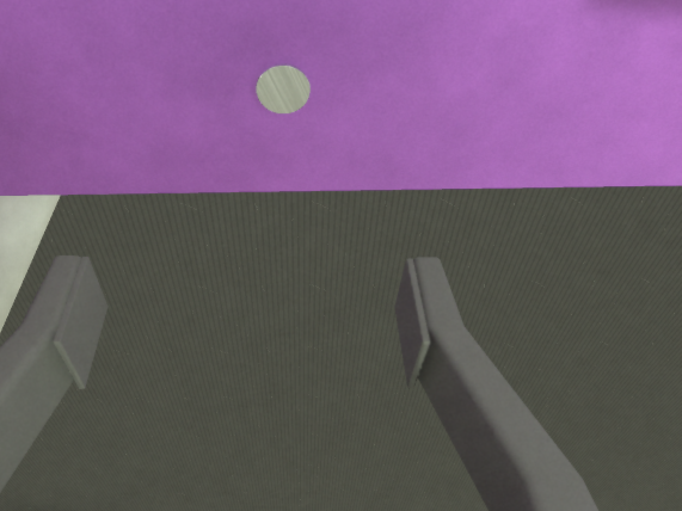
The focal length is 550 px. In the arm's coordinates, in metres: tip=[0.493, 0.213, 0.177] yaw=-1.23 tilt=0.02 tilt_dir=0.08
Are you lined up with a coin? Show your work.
Coin: at (283, 88)
Where the gripper would land: (259, 123)
Gap right in the image ≈ 0.009 m
Gap up in the image ≈ 0.016 m
Image right, in the arm's axes = (cos(yaw), sin(yaw)) = (cos(-1.23), sin(-1.23)) = (0.334, -0.942)
Image up, in the arm's axes = (-sin(yaw), cos(yaw)) = (0.942, 0.334)
Move = gap right * image right + gap up * image up = 0.009 * (0.334, -0.942) + 0.016 * (0.942, 0.334) = (0.018, -0.003) m
Target = tip + move = (0.493, 0.213) + (0.018, -0.003) = (0.511, 0.210) m
Length of the move = sqrt(0.018^2 + (-0.003)^2) = 0.018 m
Lined up (within 0.02 m)? 0.018 < 0.02, so yes
